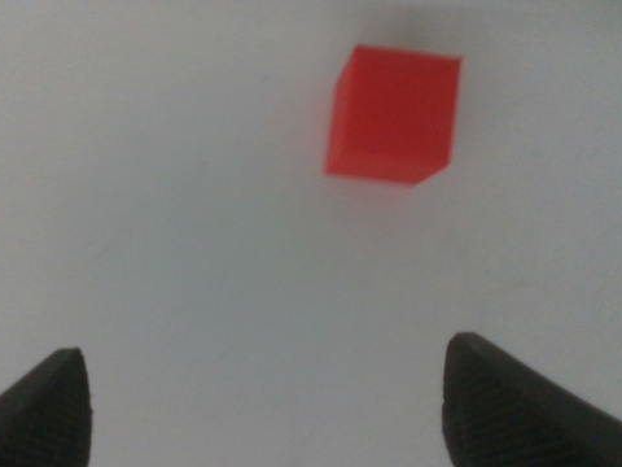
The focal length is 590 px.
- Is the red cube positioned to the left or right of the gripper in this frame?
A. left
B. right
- B
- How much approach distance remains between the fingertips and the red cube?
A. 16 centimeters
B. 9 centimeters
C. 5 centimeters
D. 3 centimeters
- A
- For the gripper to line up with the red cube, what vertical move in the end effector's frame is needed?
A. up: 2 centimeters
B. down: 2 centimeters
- A
